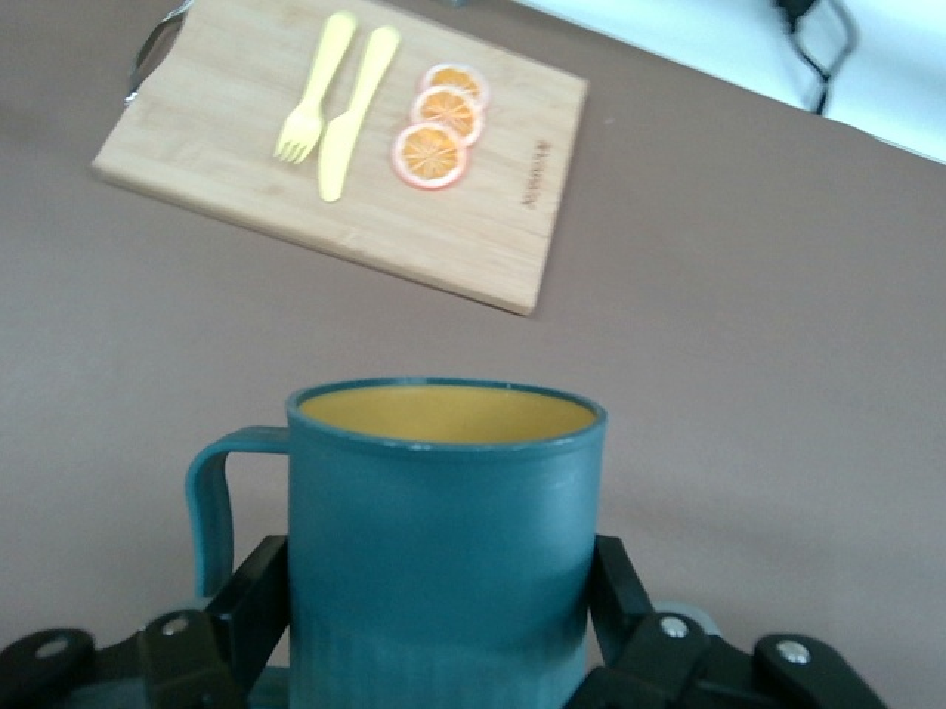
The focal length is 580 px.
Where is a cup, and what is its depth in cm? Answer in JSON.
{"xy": [445, 494], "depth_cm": 10.4}
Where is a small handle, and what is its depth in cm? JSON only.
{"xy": [209, 495], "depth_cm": 14.1}
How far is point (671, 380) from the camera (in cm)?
45.4
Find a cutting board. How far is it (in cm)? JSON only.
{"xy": [192, 144], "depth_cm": 41.4}
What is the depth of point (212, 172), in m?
0.410
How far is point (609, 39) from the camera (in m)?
0.562
